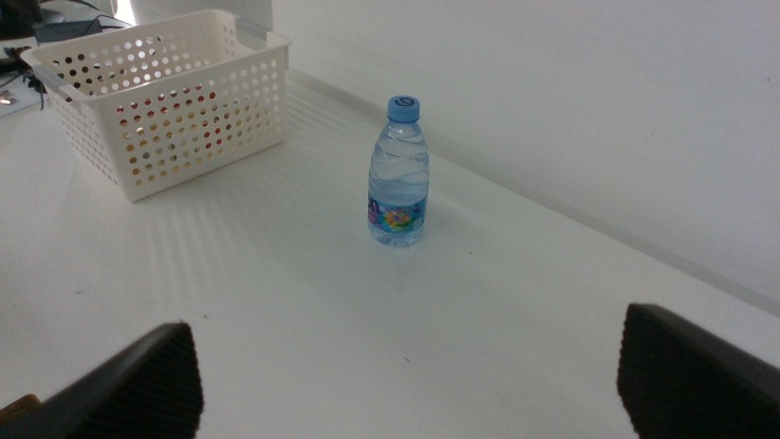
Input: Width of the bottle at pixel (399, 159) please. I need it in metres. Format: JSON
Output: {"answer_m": 0.062}
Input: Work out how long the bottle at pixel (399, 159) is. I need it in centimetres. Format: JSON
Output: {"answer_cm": 16.6}
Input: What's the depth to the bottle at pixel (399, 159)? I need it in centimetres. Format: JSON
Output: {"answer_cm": 56.2}
